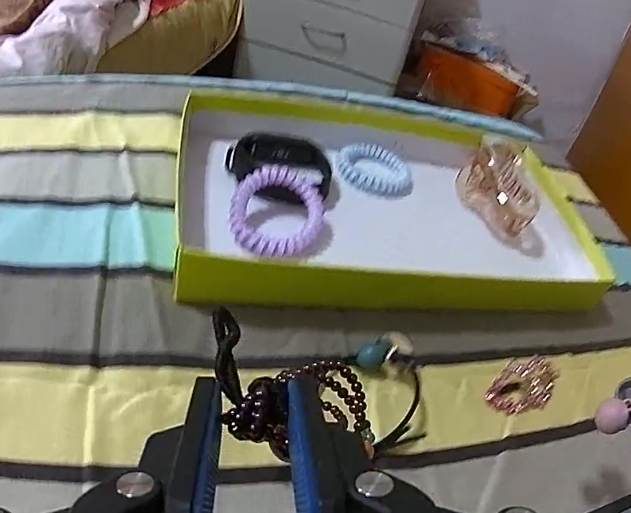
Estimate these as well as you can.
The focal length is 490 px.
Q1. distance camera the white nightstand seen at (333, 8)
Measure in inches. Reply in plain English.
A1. The white nightstand seen at (333, 8) is at a depth of 37 inches.

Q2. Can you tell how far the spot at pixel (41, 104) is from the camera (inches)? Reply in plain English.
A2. The picture puts the spot at pixel (41, 104) at a depth of 12 inches.

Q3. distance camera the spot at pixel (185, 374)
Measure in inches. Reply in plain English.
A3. Along the camera's viewing axis, the spot at pixel (185, 374) is 8 inches out.

